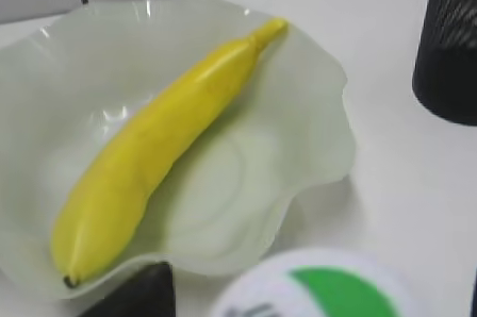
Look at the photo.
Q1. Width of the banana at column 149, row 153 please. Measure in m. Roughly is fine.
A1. Best guess: 0.03 m.

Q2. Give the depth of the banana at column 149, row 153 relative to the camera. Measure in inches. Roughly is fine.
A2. Around 11 in.

